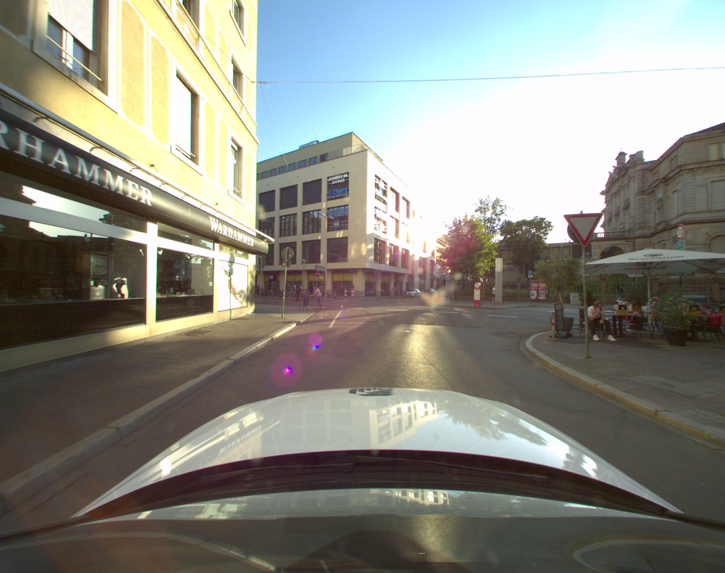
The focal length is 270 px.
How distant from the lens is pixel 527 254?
2446 inches

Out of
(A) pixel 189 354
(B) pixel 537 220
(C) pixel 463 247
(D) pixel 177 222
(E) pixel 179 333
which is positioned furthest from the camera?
(B) pixel 537 220

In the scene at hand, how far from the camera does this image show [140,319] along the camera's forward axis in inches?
256

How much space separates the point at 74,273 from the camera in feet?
30.7

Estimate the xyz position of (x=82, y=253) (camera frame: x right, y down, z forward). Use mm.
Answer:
(-10027, -1081, 9534)

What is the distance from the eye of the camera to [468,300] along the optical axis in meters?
30.6

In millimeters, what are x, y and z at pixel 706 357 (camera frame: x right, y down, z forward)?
(7273, 1530, 5827)

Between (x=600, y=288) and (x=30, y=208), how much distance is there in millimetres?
38728

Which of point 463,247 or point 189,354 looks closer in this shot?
point 189,354

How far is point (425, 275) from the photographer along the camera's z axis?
2454 inches

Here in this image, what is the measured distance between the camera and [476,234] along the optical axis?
31.3 m

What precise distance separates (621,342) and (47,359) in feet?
42.7

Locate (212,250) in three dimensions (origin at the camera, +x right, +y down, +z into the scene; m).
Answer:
(-5.63, -1.25, 9.88)

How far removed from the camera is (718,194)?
84.5 ft

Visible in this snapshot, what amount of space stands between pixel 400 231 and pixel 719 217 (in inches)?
1337

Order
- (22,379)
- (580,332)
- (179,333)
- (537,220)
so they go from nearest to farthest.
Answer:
(22,379) → (179,333) → (580,332) → (537,220)

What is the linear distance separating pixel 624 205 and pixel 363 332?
156 ft

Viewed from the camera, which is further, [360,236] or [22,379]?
[360,236]

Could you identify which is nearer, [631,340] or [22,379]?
[22,379]

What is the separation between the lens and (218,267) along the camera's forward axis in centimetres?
1020

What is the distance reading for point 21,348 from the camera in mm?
4245

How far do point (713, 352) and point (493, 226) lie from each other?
4626 centimetres

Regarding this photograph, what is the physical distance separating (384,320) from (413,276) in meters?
44.0
